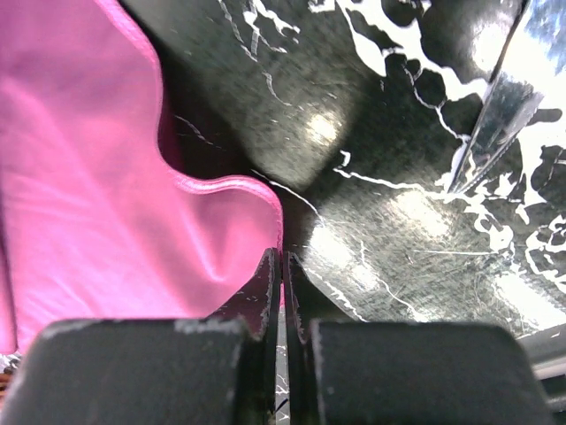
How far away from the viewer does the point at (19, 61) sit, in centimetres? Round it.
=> Roughly 17 cm.
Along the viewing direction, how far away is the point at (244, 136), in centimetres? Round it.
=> Roughly 15 cm.
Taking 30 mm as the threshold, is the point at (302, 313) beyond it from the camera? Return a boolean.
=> True
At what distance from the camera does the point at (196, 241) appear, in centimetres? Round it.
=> Roughly 20 cm.
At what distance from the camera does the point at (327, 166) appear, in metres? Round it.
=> Roughly 0.15 m.
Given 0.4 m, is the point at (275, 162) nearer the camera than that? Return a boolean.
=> True
